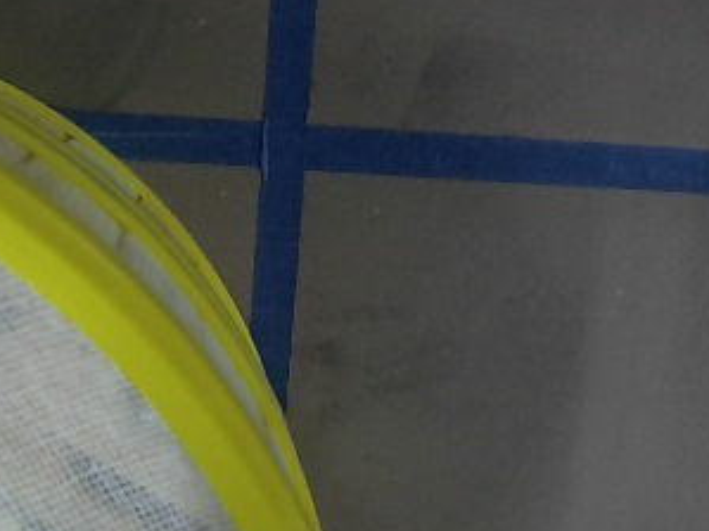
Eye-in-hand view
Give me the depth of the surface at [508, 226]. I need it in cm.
25.6
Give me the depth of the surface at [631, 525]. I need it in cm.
27.4
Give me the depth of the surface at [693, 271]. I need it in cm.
26.5
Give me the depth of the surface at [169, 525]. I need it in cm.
16.5
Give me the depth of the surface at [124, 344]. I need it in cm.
12.5
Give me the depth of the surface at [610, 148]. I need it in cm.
25.6
